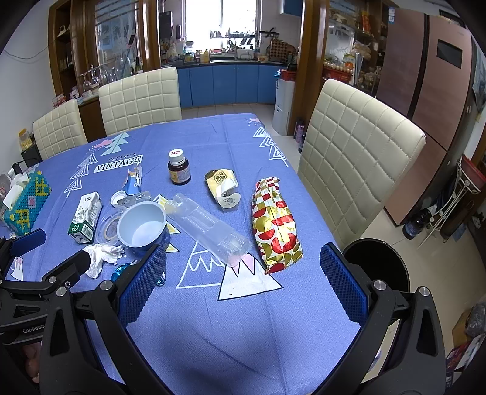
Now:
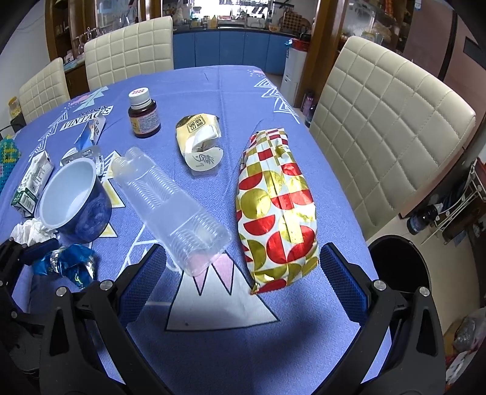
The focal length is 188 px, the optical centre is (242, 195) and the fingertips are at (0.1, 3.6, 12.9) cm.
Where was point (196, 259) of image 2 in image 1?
[233, 257]
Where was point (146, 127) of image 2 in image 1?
[182, 177]
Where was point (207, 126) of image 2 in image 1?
[229, 179]
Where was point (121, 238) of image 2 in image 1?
[182, 251]
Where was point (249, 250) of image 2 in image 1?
[262, 248]
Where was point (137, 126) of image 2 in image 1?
[176, 177]
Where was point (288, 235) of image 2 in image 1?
[282, 238]
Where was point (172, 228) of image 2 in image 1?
[218, 241]
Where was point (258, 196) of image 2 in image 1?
[264, 220]
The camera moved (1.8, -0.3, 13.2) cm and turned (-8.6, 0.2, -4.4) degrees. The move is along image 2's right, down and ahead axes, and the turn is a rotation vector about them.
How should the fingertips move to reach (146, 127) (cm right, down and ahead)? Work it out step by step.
Same point in image 1: (182, 177)
Lens distortion: too large to triangulate
Depth: about 23.1 cm
Right of the camera: about -13.7 cm
Down from the camera: about -9.7 cm
Offset = (right, down, depth) - fingertips = (-13.7, -9.7, 23.1) - (0.1, 3.6, 12.9) = (-13.8, -13.3, 10.2) cm
Between the fingers? no
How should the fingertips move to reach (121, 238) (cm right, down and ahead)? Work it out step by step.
Same point in image 1: (182, 251)
Lens distortion: too large to triangulate
Depth: about 15.4 cm
Right of the camera: about -11.9 cm
Down from the camera: about 4.3 cm
Offset = (right, down, depth) - fingertips = (-11.9, 4.3, 15.4) - (0.1, 3.6, 12.9) = (-12.0, 0.7, 2.5) cm
Between the fingers? no
